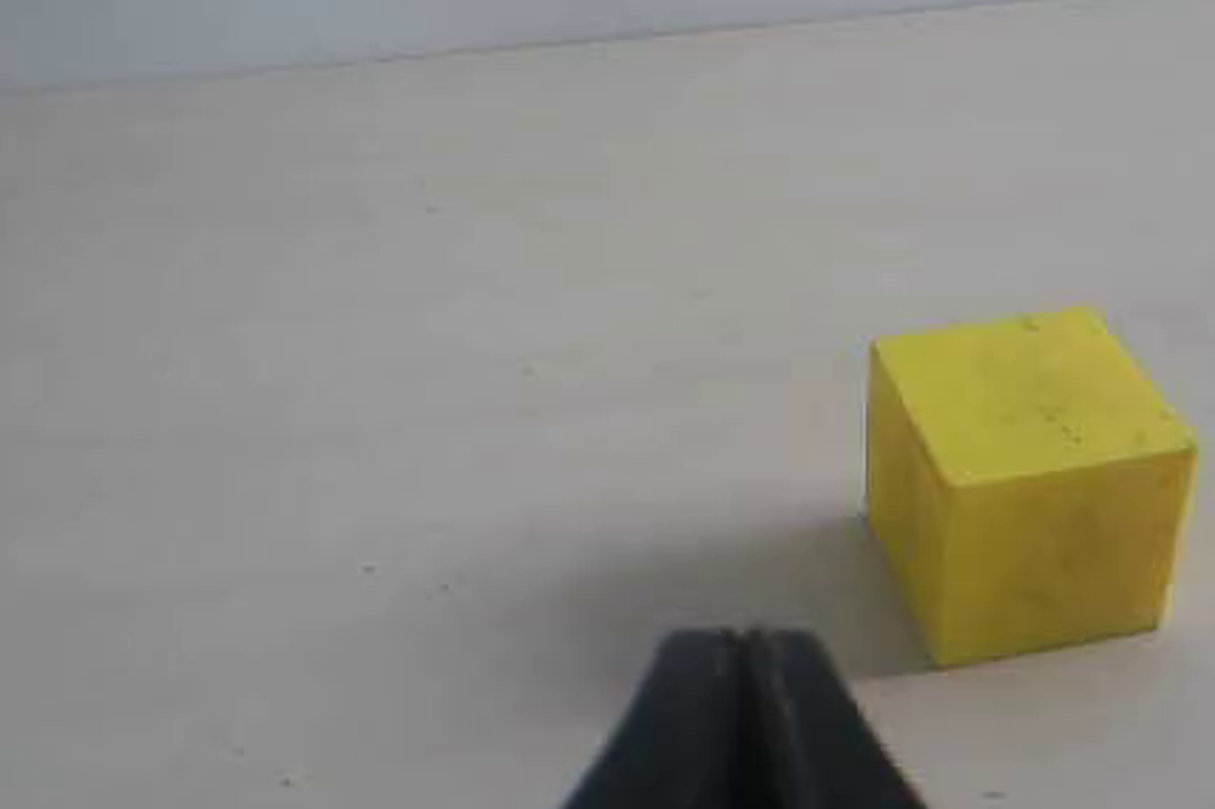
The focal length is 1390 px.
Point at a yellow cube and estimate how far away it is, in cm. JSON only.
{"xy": [1029, 478], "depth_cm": 31.1}
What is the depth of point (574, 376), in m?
0.446
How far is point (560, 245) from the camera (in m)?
0.513
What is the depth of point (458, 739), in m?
0.332
